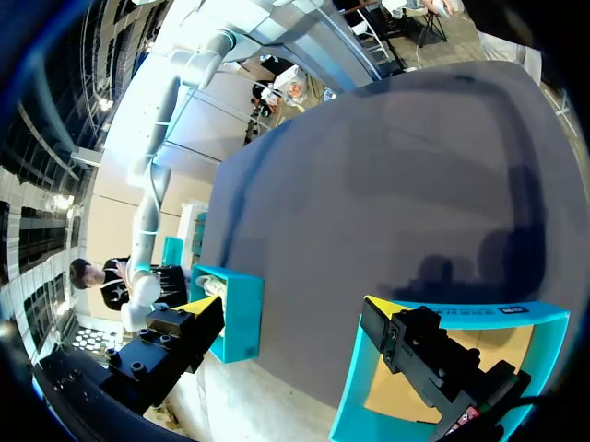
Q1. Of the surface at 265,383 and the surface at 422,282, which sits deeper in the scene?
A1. the surface at 265,383

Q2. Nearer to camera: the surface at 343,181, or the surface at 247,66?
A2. the surface at 343,181

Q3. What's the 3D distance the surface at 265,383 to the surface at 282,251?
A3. 1.874 meters

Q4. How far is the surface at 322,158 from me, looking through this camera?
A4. 0.565 meters

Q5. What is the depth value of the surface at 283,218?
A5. 0.630 meters

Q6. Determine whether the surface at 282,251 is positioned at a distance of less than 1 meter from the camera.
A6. yep

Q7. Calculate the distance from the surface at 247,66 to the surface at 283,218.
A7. 2.949 meters

